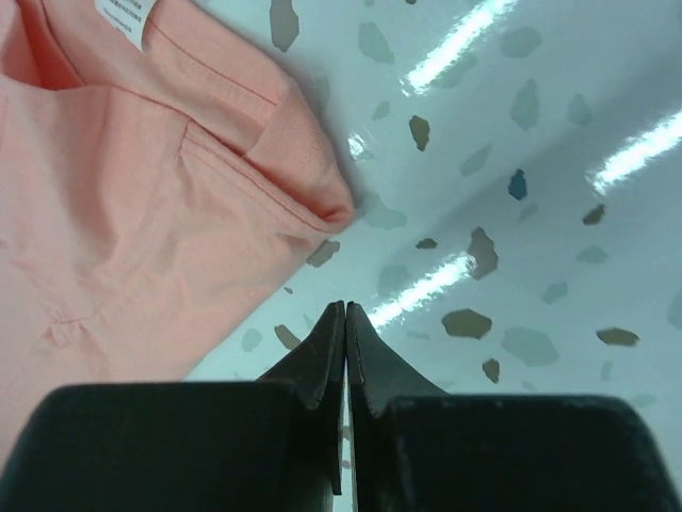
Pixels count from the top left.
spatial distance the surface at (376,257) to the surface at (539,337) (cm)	7.6
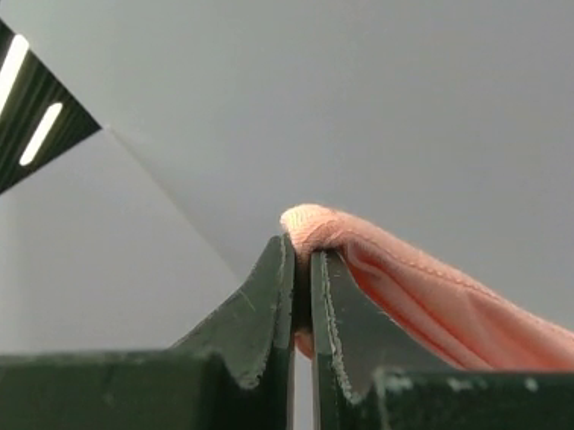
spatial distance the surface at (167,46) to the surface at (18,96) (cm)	381.2
